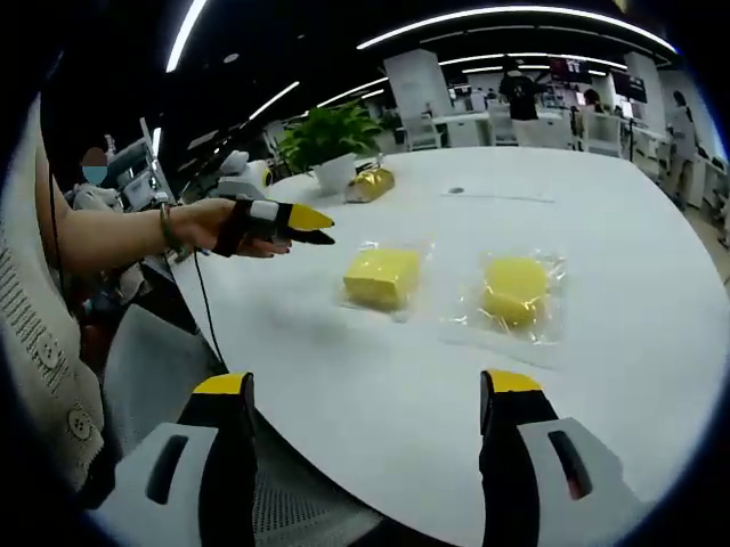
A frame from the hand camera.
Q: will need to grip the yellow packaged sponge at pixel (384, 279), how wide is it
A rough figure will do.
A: The yellow packaged sponge at pixel (384, 279): about 96 mm.
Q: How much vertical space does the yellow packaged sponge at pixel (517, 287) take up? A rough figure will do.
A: It stands 44 mm high.
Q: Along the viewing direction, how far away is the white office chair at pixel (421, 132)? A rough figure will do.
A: The depth is 2978 mm.
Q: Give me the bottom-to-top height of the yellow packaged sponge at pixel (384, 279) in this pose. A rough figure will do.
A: It stands 42 mm high.
